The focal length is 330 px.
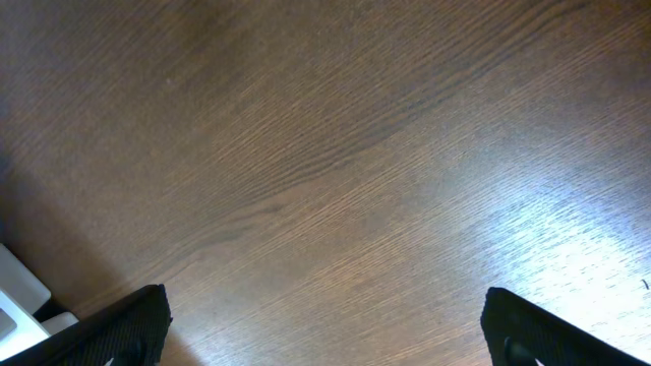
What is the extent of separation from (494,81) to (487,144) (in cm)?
4.7

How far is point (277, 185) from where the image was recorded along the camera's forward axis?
0.289 metres

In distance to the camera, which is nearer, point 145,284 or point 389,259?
point 389,259

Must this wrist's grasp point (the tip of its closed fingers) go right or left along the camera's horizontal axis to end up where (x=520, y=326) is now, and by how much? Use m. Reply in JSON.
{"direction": "right", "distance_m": 0.047}

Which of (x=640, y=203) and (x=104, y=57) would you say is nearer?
(x=640, y=203)

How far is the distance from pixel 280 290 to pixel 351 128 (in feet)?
0.553

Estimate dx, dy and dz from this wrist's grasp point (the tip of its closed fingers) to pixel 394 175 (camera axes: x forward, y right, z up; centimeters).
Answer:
(17.7, 5.9, 4.0)

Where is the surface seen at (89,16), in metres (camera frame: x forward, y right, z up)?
(0.270, -0.193, 0.137)

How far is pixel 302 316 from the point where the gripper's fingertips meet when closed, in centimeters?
24.8

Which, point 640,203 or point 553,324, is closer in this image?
point 553,324

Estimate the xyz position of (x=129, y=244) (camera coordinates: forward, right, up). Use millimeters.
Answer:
(327, -193, -63)

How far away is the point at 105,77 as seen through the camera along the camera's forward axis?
0.283 metres

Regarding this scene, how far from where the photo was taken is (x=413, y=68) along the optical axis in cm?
24.7

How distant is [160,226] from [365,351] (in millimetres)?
234

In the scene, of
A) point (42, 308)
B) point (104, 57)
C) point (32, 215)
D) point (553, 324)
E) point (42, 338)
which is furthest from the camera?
point (42, 308)

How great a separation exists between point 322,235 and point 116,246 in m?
0.212

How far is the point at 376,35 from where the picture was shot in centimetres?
24.5

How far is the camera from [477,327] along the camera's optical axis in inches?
11.75

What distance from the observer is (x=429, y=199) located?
0.895ft

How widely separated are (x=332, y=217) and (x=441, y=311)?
13.4 cm

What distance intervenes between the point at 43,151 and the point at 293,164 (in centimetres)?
24.4

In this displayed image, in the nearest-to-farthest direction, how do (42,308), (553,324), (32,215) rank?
(553,324)
(32,215)
(42,308)

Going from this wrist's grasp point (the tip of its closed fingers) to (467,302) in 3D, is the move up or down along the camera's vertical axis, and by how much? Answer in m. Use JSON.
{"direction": "down", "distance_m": 0.073}

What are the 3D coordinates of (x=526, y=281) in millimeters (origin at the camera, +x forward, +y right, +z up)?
(280, 174, -85)

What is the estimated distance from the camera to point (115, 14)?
0.267 m

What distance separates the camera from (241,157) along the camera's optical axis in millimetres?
286

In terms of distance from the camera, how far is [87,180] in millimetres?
313
